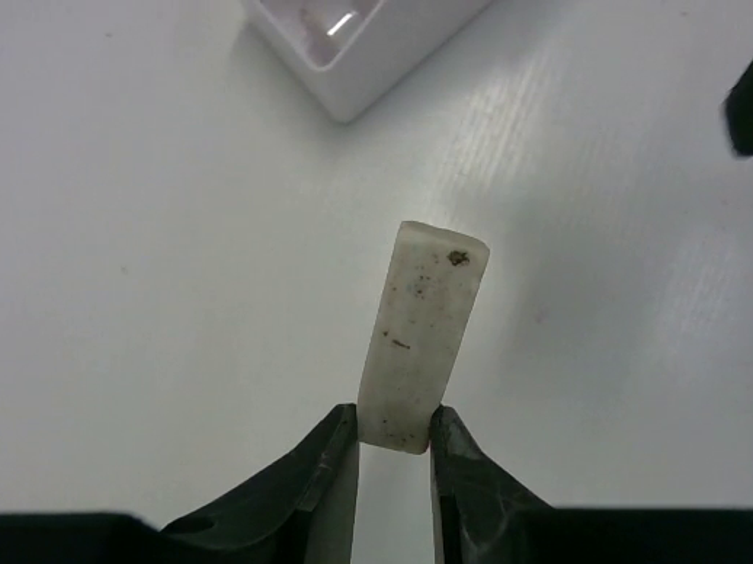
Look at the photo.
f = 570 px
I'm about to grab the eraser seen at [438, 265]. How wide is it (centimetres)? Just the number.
2.0
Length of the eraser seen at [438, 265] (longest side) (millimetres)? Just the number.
55
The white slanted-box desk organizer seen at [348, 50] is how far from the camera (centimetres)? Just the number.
26.6
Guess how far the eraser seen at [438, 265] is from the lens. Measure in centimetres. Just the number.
12.3
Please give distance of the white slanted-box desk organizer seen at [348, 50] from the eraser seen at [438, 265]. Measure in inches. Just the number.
7.6
